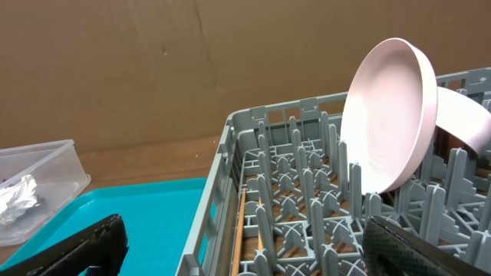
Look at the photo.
<question>How far is the teal tray @ (156, 206) beyond where the jaws currently end, along the gripper axis, in millimeters? Number only.</question>
<answer>209</answer>
<question>How far is the grey dish rack @ (280, 159) beyond where the jaws currently end, along the gripper axis, in millimeters? Number only.</question>
<answer>257</answer>
<question>How far apart sideways are the gripper tips and the grey dish rack @ (280, 159), and in what direction, in millimeters? Number only. Positive means right.</question>
<answer>+54</answer>
<question>Left or right: which way must the jaws travel to line up with the teal tray @ (156, 206)?</question>
<answer>left</answer>
